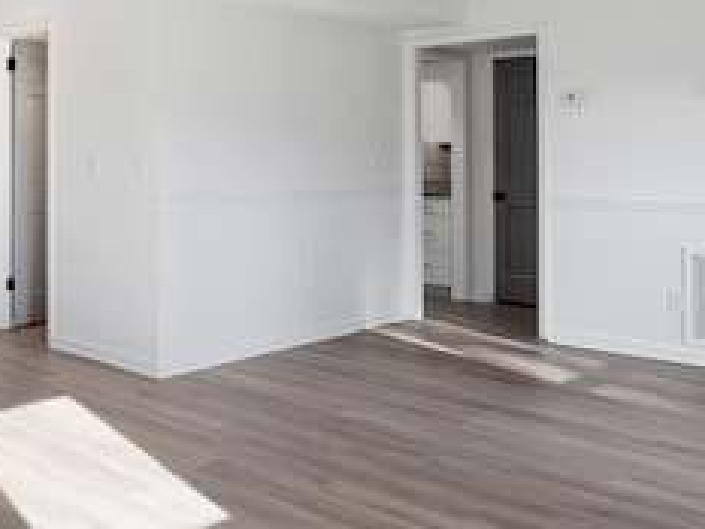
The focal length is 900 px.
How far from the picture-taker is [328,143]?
249 inches

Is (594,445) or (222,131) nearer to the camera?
(594,445)

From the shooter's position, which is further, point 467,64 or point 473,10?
point 467,64

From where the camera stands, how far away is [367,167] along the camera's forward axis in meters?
6.73

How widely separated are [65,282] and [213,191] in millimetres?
1109

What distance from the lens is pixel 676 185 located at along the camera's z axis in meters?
6.16

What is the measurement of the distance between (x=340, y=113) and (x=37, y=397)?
3021 mm

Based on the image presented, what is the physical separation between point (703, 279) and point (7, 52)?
4.58 m

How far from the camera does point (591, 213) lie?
6461 millimetres

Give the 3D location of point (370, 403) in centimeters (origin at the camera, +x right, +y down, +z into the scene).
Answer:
(5, 69, 487)

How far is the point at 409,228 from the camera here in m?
7.22

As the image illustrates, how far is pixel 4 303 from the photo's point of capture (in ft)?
19.4

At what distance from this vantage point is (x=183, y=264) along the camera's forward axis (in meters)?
5.21

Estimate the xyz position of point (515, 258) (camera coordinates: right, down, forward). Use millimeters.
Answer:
(1274, -90, 8203)

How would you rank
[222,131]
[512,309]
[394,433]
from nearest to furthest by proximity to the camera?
[394,433] → [222,131] → [512,309]

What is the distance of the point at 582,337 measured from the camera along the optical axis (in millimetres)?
6561

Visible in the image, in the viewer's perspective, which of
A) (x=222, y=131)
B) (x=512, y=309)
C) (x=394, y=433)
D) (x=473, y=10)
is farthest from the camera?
(x=512, y=309)

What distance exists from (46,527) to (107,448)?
796 mm

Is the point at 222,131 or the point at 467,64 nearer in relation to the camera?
the point at 222,131

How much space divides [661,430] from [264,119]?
107 inches

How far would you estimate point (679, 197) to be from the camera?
20.2 feet

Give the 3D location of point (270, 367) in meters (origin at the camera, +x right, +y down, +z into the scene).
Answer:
(-0.51, 0.60, 5.50)

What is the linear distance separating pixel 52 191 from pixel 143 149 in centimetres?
86
